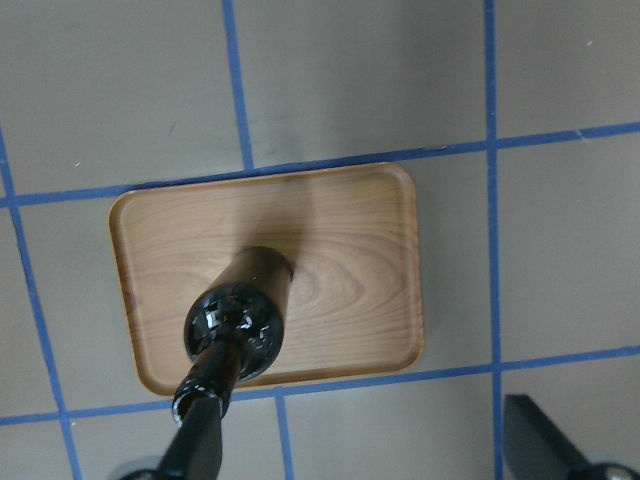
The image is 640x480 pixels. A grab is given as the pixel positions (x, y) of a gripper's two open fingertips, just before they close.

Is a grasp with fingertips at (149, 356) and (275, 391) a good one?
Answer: Yes

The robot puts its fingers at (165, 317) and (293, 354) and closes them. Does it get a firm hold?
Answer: No

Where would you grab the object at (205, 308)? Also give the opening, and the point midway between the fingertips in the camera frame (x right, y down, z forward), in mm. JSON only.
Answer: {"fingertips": [[158, 355], [268, 374]], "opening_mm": 64, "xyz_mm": [-64, 72, 270]}

